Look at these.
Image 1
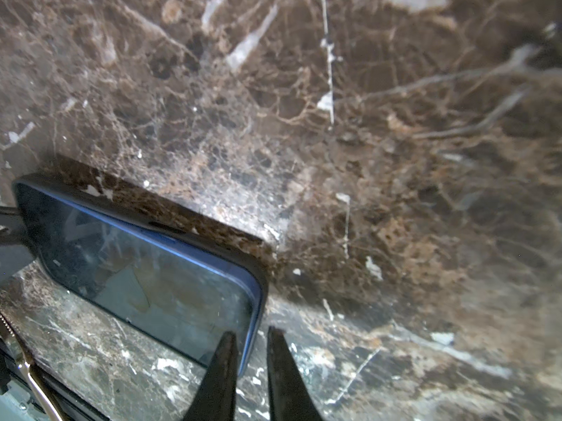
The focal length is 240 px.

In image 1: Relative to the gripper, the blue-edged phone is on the left.
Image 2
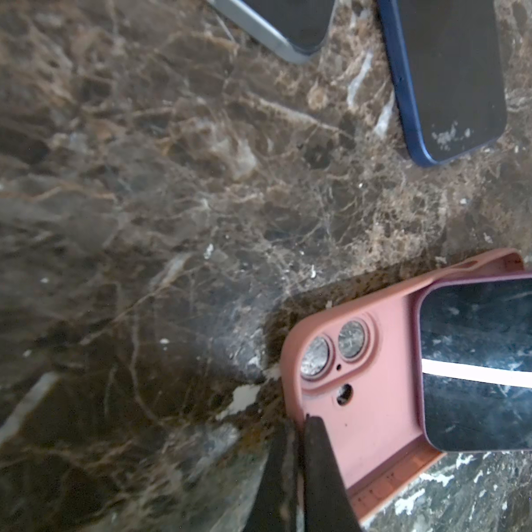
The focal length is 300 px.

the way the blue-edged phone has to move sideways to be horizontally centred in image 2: left.
